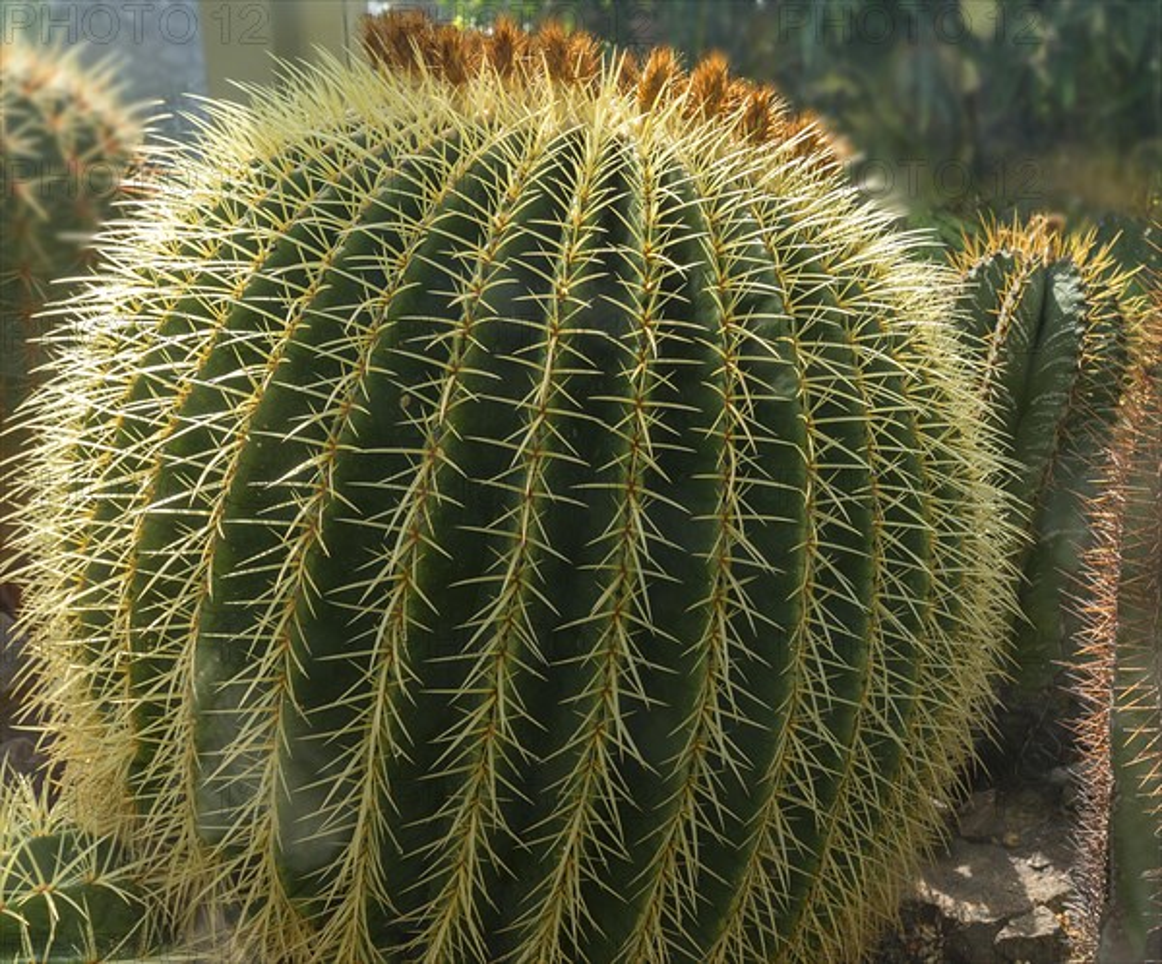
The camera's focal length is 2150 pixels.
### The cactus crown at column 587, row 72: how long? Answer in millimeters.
Roughly 210 mm.

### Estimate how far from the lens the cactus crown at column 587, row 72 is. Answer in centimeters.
Maybe 90.1 cm.

